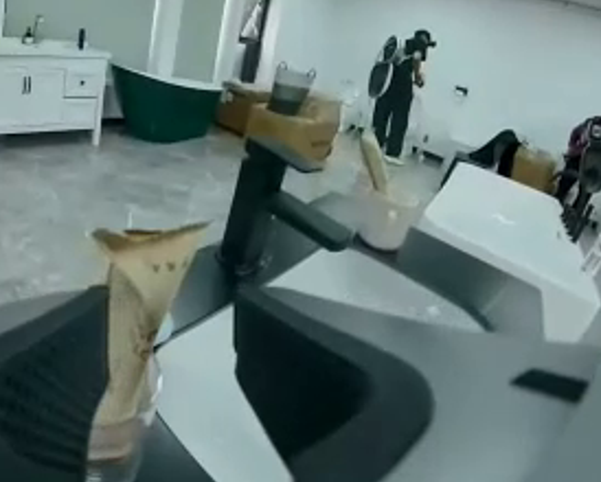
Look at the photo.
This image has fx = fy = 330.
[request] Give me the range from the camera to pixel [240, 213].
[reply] 0.43 m
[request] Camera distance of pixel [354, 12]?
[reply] 4.41 m
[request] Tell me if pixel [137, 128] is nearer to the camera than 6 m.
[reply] Yep
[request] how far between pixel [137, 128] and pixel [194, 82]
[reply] 0.97 m
